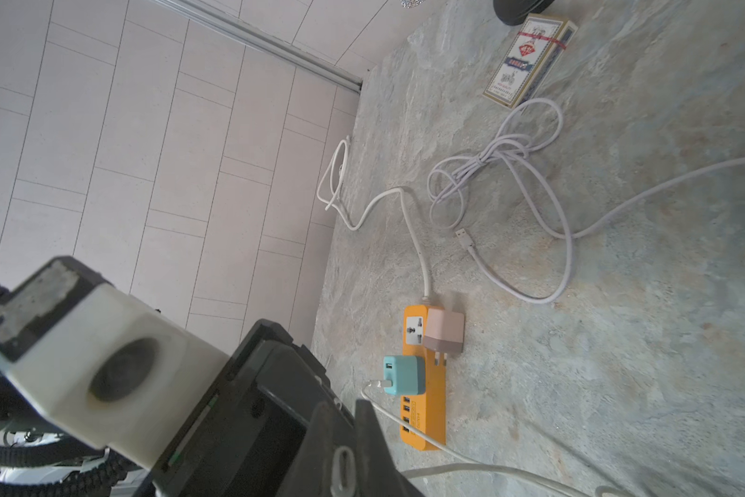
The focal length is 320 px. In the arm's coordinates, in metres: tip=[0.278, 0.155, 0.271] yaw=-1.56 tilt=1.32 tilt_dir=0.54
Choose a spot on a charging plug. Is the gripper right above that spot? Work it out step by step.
Charging plug: pixel (404, 369)
Spot straight below the gripper: (716, 430)
Offset right in the image ≈ -0.228 m
Offset up in the image ≈ 0.057 m
Image right, in the arm's axes = (cos(yaw), sin(yaw)) = (cos(-1.56), sin(-1.56)) = (0.011, -1.000)
Image up, in the arm's axes = (-sin(yaw), cos(yaw)) = (1.000, 0.011)
Move = offset right * image right + offset up * image up = -0.228 * (0.011, -1.000) + 0.057 * (1.000, 0.011) = (0.054, 0.229) m
Target = tip + move = (0.278, 0.155) + (0.054, 0.229) = (0.332, 0.384) m
Distance to move = sqrt(0.054^2 + 0.229^2) = 0.235 m
Lined up (within 0.02 m)? 0.235 >= 0.02, so no
